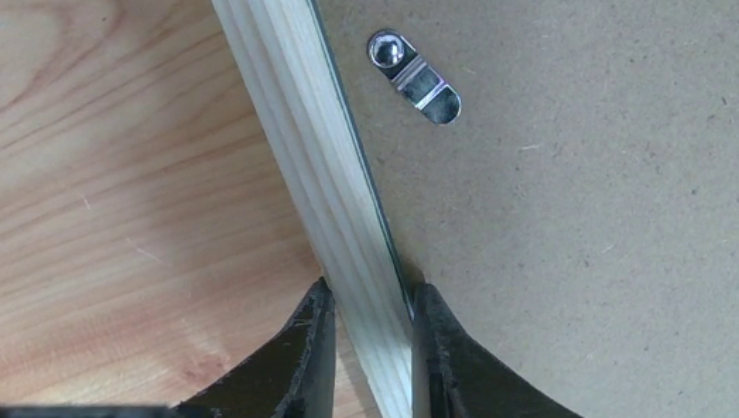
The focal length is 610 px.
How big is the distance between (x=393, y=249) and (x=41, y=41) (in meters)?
0.09

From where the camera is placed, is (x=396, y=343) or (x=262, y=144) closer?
(x=262, y=144)

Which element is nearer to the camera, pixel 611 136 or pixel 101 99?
pixel 101 99

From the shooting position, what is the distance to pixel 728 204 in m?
0.16

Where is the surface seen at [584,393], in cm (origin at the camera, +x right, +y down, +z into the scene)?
(6.8, 5.8, 19.0)

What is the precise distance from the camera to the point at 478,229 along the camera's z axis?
0.508ft

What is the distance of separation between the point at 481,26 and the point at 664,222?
0.252 feet

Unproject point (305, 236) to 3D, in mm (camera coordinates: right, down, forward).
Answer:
(-15, 7, 150)

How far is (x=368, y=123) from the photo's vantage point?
137 millimetres

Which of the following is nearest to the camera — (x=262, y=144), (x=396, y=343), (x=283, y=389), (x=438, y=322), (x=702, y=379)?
(x=283, y=389)

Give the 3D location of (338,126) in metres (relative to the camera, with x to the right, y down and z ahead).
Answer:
(-0.007, -0.017, 0.130)

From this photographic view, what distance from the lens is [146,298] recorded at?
0.15 meters

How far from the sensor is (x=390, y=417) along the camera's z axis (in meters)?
0.17

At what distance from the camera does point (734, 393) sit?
19.9cm

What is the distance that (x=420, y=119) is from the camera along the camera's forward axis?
0.14 m

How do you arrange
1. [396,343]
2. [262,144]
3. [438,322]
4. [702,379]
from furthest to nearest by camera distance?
[702,379], [396,343], [262,144], [438,322]

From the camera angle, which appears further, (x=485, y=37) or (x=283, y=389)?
(x=485, y=37)

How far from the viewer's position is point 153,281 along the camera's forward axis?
0.15 meters

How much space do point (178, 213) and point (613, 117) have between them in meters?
0.10

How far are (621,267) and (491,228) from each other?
0.138 feet

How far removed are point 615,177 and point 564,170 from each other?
1.4 cm

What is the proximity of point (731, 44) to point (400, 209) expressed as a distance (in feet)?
0.28

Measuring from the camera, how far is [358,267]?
5.75 inches
